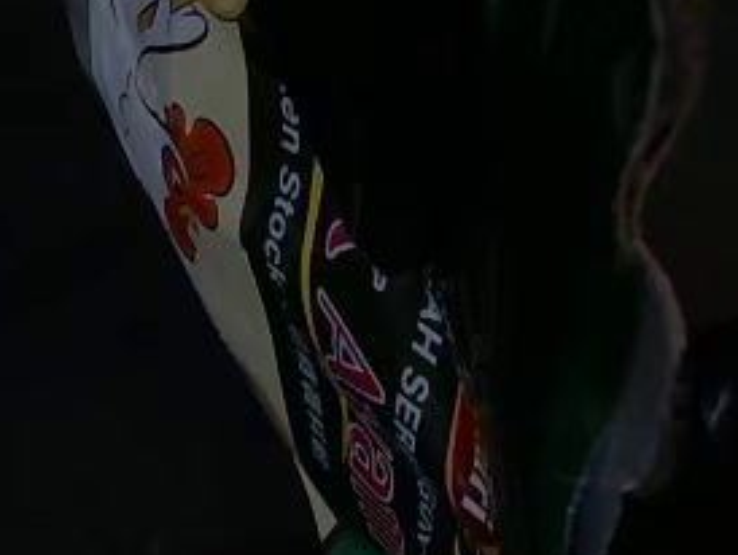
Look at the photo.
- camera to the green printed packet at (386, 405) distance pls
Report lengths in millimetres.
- ~122 millimetres
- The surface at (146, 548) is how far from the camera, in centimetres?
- ~59.1 centimetres
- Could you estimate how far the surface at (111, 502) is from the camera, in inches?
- ~23.3 inches
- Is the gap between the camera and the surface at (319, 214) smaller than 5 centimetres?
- nope
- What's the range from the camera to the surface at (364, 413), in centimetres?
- ~12.9 centimetres
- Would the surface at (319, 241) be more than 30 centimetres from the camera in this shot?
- nope
